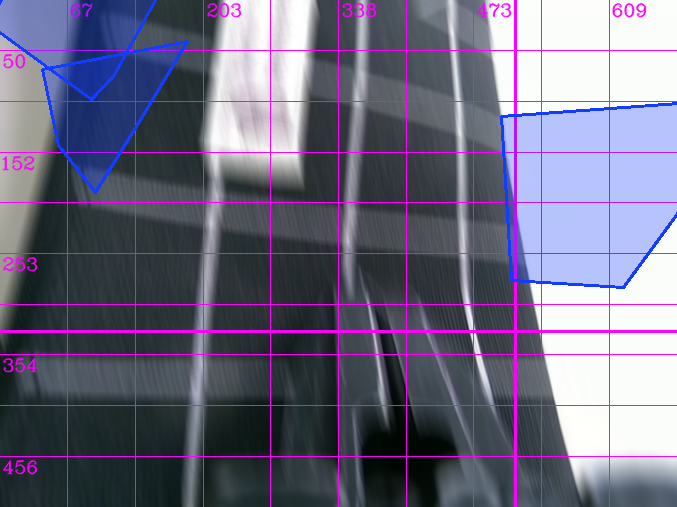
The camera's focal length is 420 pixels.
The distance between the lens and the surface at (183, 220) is 9.1 centimeters.
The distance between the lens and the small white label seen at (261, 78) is 10.3 centimeters.
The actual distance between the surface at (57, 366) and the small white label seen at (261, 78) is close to 7.7 centimeters.
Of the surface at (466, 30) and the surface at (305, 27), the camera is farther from the surface at (466, 30).
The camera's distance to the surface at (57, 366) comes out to 7.6 centimeters.
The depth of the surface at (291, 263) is 9.9 centimeters.
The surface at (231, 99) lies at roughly 10.0 centimeters from the camera.
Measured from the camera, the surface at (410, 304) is 8.2 centimeters away.
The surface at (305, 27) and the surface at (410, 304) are 8.2 centimeters apart.
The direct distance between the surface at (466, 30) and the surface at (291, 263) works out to 11.0 centimeters.
